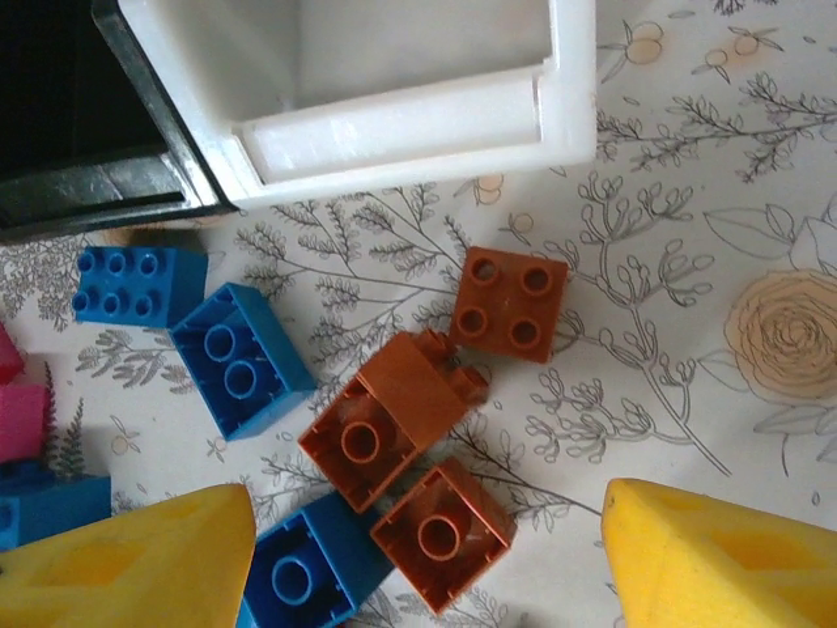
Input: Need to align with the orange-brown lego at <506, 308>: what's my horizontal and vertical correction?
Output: right 0.025 m, up 0.007 m
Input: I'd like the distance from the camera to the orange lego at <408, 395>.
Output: 0.150 m
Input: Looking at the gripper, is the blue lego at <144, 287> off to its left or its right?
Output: left
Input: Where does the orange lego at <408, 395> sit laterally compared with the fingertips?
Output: left 0.005 m
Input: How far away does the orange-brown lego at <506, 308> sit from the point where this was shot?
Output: 0.156 m
